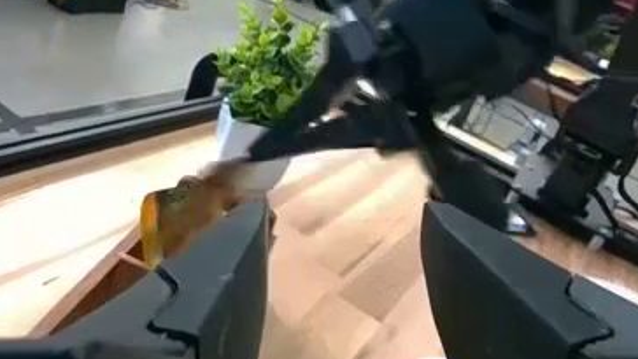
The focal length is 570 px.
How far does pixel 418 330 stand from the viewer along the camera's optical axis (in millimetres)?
433

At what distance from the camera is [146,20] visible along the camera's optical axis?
3.916 meters

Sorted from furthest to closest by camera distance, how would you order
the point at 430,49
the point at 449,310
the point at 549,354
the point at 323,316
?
the point at 323,316 > the point at 430,49 > the point at 449,310 > the point at 549,354

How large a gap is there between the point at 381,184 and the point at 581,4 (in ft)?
1.204

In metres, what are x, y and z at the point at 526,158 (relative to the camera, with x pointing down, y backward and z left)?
(-0.030, -0.783, -0.283)

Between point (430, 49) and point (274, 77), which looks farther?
point (274, 77)

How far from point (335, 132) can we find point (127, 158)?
267 mm

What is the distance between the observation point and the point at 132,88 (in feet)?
9.285

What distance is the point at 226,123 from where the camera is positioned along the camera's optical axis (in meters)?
0.496

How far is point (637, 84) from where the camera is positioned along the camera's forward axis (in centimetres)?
60.5

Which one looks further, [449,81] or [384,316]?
[384,316]

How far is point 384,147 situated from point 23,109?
93.46 inches

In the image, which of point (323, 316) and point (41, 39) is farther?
point (41, 39)

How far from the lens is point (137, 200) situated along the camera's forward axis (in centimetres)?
45.2

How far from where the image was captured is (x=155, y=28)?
3.831 meters

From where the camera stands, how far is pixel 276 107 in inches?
18.21

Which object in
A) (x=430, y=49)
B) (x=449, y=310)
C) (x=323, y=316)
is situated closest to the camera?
(x=449, y=310)

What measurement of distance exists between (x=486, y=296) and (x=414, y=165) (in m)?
0.657

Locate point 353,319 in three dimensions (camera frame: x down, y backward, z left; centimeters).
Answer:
(10.0, -42.0, -2.4)

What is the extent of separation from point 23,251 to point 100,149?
5.91 inches

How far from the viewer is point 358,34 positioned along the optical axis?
0.292 metres

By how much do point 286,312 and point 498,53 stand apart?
224 millimetres

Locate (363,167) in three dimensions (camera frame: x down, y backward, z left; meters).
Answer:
(-0.015, -0.669, -0.052)
